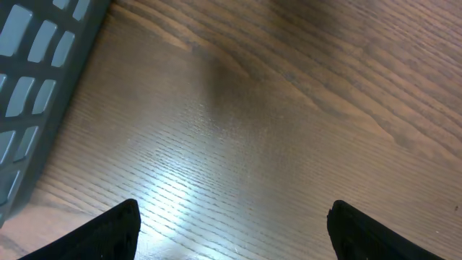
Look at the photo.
The horizontal offset in the image from the tool tip to the grey basket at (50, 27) is 11 centimeters left.
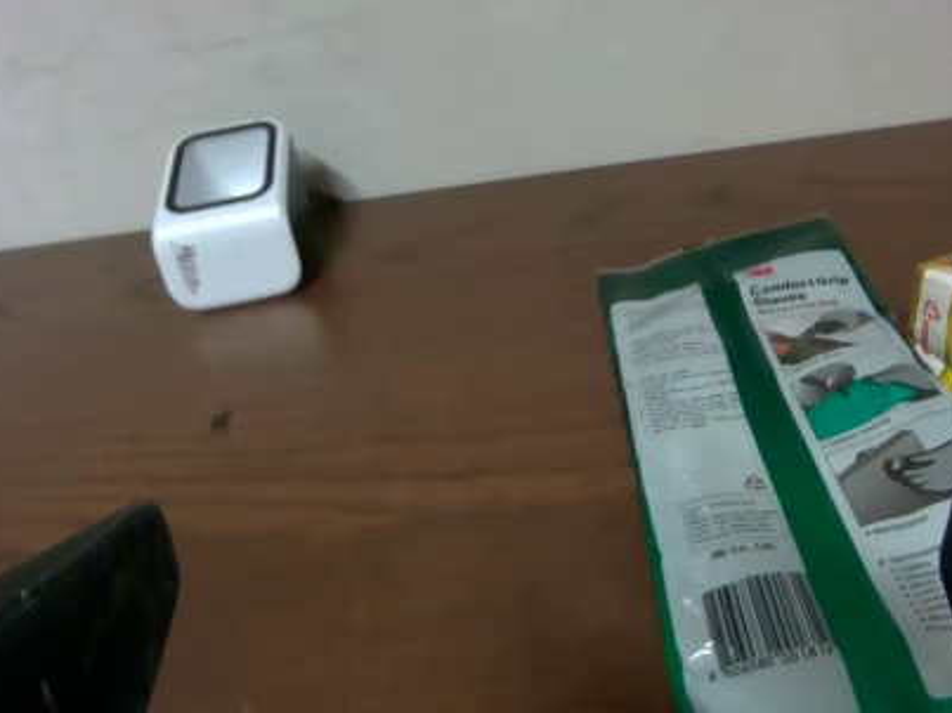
The horizontal offset in the image from the tool tip to the green-and-white package at (804, 442) is 10 centimeters right.
